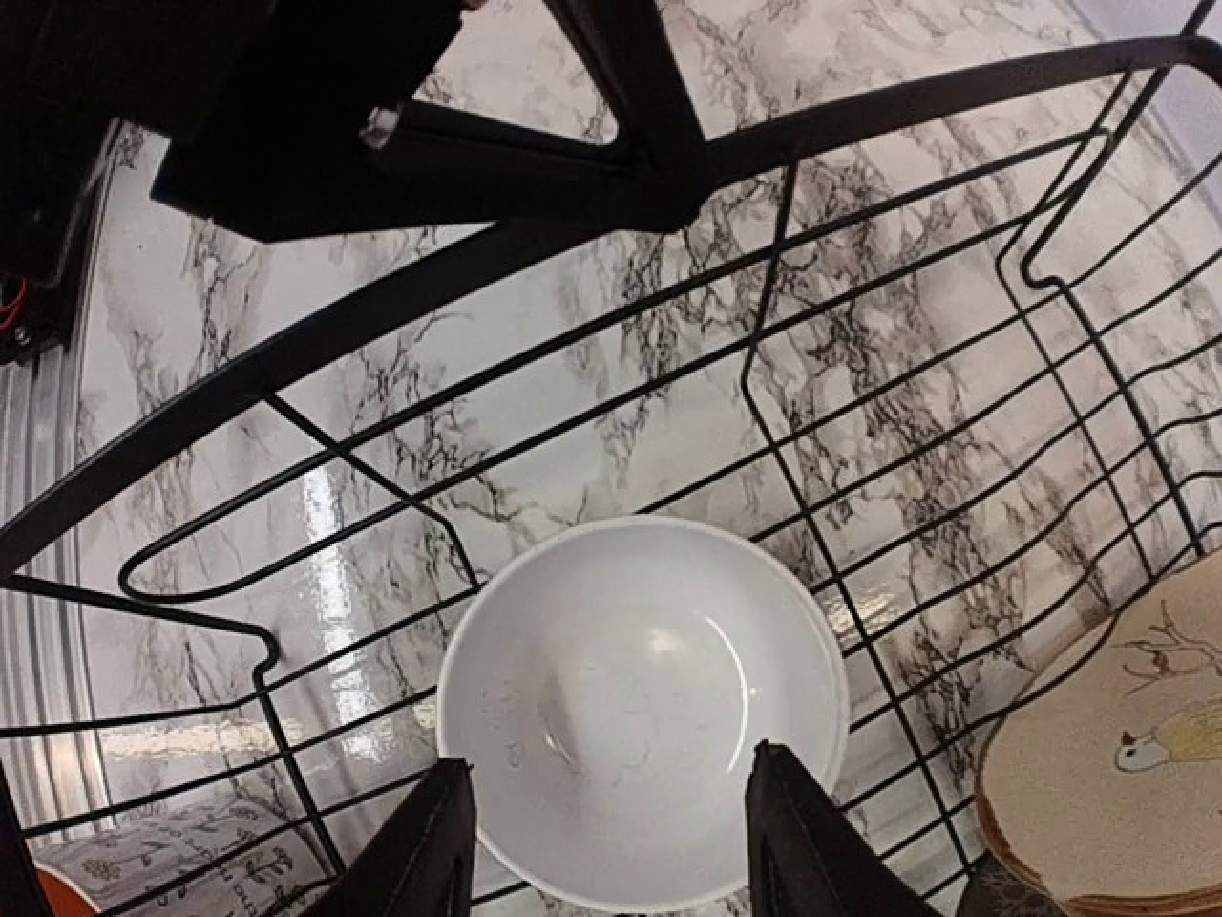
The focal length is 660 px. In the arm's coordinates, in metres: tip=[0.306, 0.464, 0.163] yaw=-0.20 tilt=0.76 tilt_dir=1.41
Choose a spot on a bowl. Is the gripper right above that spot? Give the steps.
Bowl: pixel (621, 667)
Going straight down, the gripper lands at: (617, 709)
Error right in the image ≈ 0.001 m
Error up in the image ≈ 0.015 m
Image right, in the arm's axes = (cos(yaw), sin(yaw)) = (cos(-0.20), sin(-0.20)) = (0.980, -0.199)
Image up, in the arm's axes = (-sin(yaw), cos(yaw)) = (0.199, 0.980)
Move = error right · image right + error up · image up = 0.001 · (0.980, -0.199) + 0.015 · (0.199, 0.980) = (0.004, 0.015) m
Target = tip + move = (0.306, 0.464) + (0.004, 0.015) = (0.310, 0.479) m
Distance to move = √(0.004² + 0.015²) = 0.016 m
Lined up (within 0.02 m)? 0.016 < 0.02, so yes
